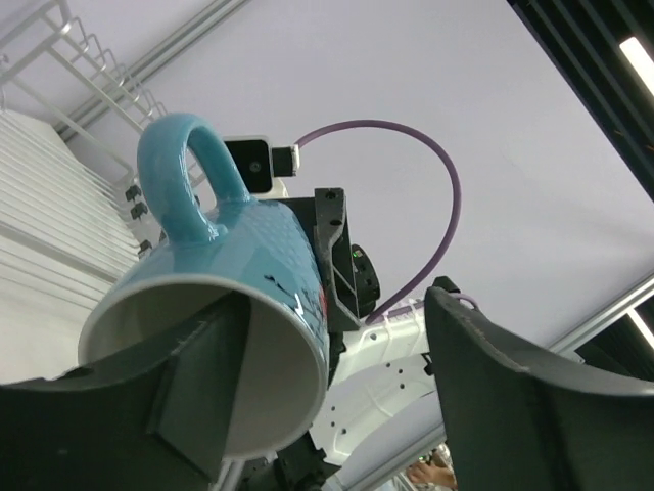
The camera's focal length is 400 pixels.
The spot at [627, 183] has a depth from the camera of eight hundred thirty millimetres.
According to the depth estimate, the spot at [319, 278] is one hundred seventy millimetres from the camera.
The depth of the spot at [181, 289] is one hundred forty-four millimetres.
